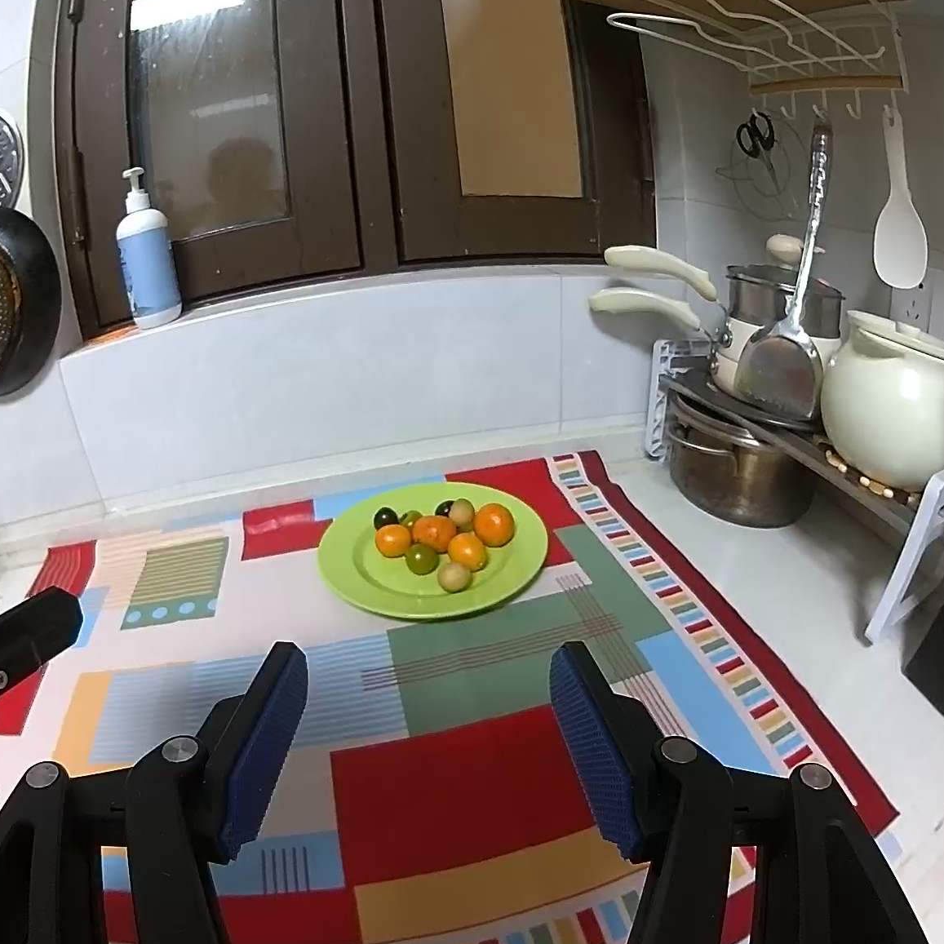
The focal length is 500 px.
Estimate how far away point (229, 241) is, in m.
0.48
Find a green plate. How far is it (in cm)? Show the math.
Position in the image: (360, 574)
Endpoints: (318, 559), (548, 542)
Span in pixels = sqrt((548 - 318)**2 + (559 - 542)**2) = 231 px
Physical span ~ 21.8 cm
Distance = focal length * physical span / span in pixels = 500 * 21.8 / 231 = 47.2 cm
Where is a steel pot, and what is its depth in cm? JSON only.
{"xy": [727, 472], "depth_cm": 46.9}
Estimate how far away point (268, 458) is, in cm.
56.0
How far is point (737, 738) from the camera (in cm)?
27.5
